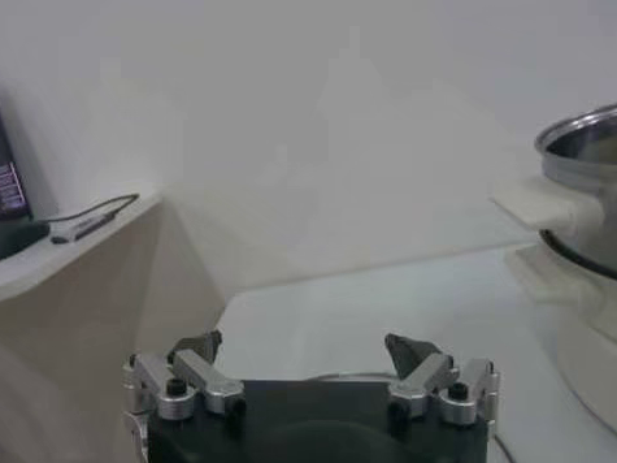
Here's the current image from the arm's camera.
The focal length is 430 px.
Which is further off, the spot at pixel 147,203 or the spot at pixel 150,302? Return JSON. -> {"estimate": "spot at pixel 150,302"}
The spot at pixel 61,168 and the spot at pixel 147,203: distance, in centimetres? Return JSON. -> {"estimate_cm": 21.2}
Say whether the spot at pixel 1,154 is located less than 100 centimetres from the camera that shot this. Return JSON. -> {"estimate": true}
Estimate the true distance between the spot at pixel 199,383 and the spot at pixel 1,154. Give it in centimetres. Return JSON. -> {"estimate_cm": 78.9}
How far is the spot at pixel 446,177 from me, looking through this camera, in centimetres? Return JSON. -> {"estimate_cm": 66.9}
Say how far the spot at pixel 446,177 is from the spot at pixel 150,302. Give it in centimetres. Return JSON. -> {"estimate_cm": 57.6}
